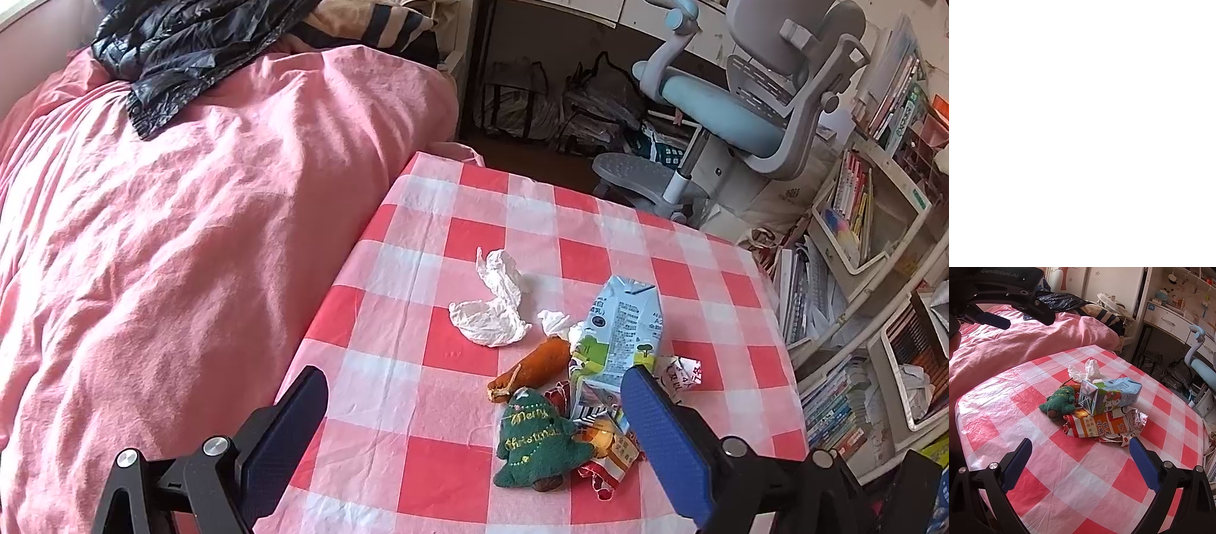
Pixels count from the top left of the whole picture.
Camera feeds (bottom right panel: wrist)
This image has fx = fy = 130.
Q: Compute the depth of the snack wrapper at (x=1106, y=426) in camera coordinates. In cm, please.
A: 19.2 centimetres
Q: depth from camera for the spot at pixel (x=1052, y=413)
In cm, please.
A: 18.6 centimetres
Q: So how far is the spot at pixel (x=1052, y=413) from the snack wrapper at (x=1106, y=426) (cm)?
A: 8.6 centimetres
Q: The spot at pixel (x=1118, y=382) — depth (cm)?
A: 23.4 centimetres
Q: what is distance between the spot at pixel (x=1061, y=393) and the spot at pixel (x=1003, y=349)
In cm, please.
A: 23.4 centimetres
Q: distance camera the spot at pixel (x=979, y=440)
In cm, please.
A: 13.6 centimetres
